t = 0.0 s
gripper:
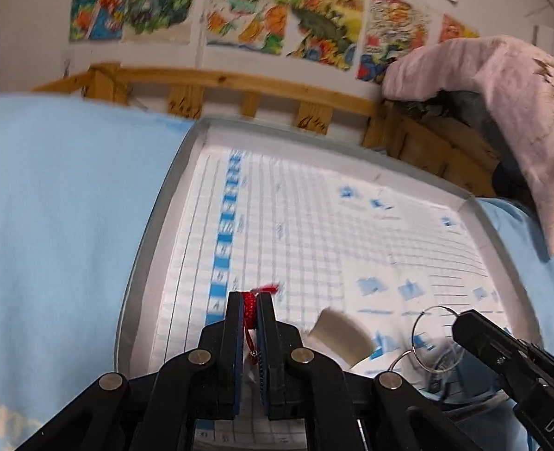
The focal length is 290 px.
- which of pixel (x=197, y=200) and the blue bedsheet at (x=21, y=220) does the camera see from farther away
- pixel (x=197, y=200)
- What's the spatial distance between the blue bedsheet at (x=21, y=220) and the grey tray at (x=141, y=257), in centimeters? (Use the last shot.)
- 8.7 centimetres
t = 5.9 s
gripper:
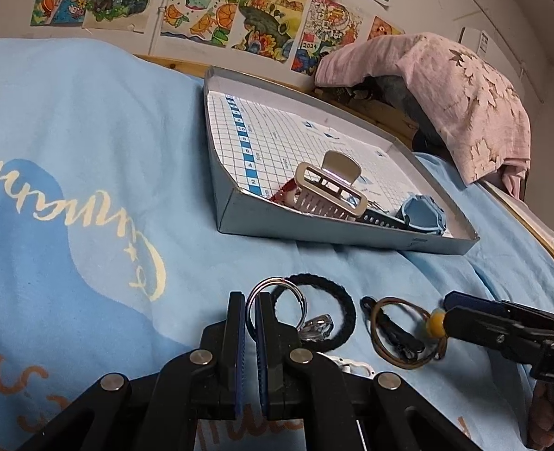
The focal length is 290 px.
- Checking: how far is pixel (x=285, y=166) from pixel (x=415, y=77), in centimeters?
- 56.3 centimetres
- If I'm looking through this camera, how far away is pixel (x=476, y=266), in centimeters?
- 29.0 centimetres
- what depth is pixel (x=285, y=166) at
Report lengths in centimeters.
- 26.4 centimetres
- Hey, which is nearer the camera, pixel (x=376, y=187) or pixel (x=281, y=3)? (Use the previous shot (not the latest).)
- pixel (x=376, y=187)
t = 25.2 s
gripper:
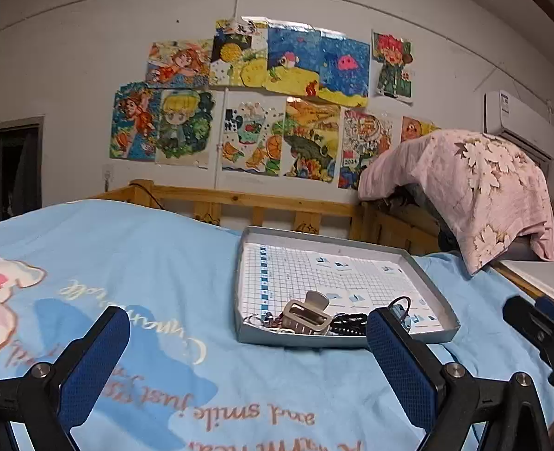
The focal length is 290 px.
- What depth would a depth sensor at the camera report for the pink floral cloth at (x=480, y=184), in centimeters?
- 56.1 centimetres
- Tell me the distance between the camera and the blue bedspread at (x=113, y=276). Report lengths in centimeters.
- 30.6 centimetres
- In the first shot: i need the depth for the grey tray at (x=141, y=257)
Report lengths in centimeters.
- 13.8 centimetres
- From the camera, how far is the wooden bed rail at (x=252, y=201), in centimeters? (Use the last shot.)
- 123.2 centimetres
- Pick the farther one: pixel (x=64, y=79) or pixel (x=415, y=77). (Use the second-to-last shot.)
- pixel (x=415, y=77)
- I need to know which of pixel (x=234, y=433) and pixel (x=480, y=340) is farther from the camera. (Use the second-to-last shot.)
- pixel (x=480, y=340)
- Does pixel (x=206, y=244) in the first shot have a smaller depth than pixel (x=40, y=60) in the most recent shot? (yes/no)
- yes
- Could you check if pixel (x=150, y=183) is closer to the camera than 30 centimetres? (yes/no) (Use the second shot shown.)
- yes
